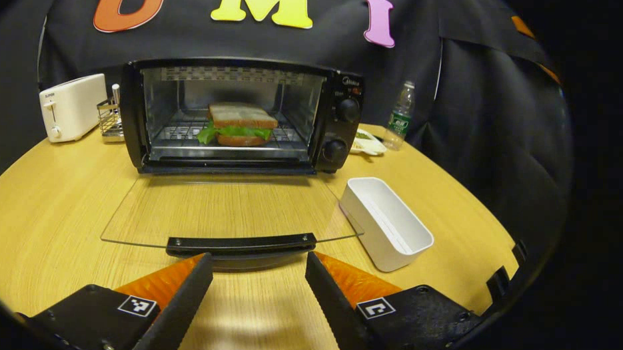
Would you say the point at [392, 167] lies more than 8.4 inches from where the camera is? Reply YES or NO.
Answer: YES.
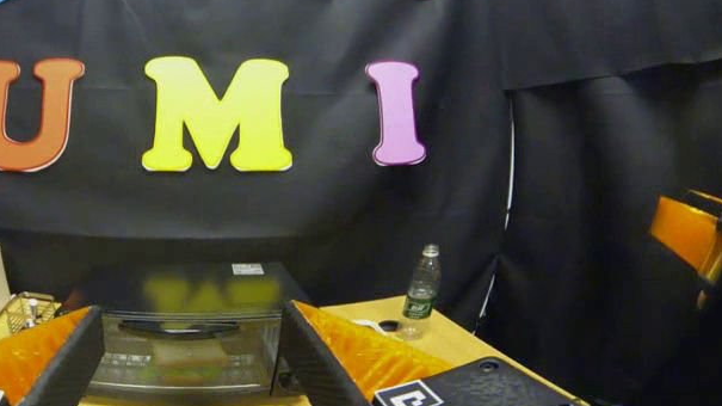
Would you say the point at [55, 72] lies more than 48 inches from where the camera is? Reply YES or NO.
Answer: NO.
